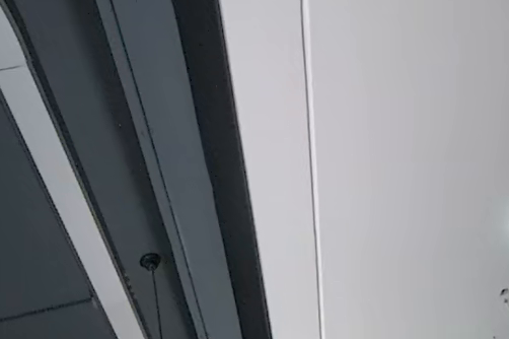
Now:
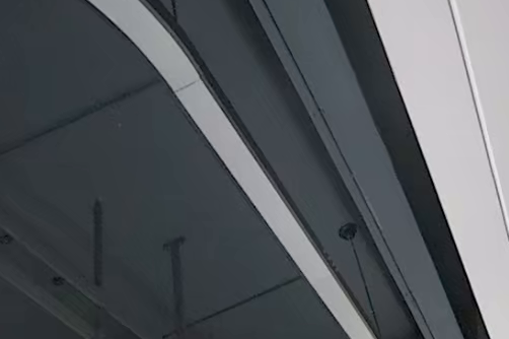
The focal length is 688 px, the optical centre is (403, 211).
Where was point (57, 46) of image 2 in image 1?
out of view
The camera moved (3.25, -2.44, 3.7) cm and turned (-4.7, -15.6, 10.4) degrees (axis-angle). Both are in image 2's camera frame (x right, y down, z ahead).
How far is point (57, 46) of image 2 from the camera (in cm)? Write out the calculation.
Same point in image 1: out of view, so can't triangulate
Depth: about 249.7 cm
